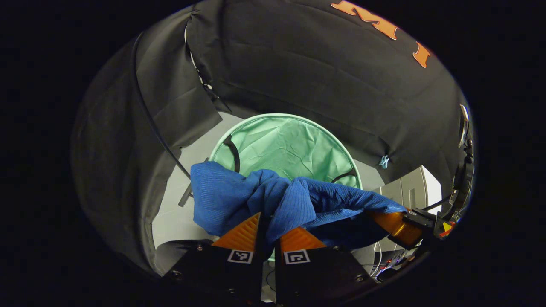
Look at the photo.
[request] Is a round mint-green laundry hamper in the frame? (yes/no)
[reply] yes
